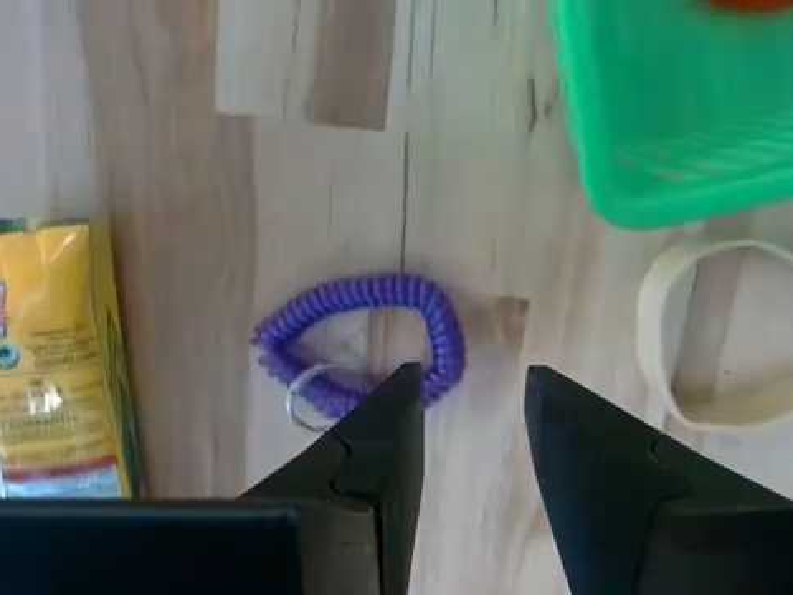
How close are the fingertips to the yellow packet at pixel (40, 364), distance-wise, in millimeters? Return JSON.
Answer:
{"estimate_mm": 104}
